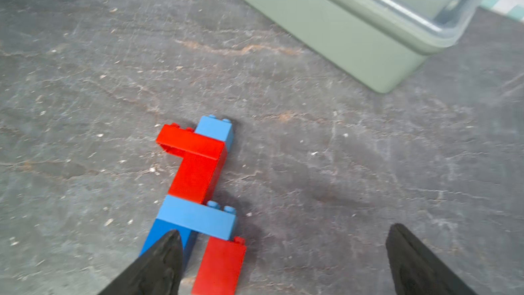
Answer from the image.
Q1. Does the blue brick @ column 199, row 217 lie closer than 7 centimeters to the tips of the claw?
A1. no

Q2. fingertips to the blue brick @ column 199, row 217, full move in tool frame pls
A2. left: 7.3 centimeters, down: 6.8 centimeters, forward: 7.5 centimeters

